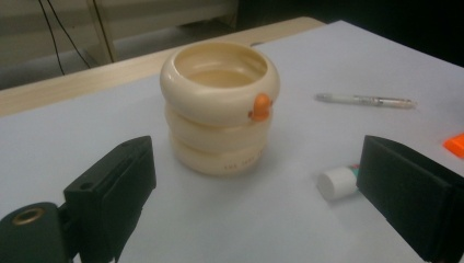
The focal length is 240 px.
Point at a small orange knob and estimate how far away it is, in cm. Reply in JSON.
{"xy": [258, 114], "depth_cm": 18.0}
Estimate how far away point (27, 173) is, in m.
0.222
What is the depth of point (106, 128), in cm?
26.9
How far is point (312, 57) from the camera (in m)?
0.429
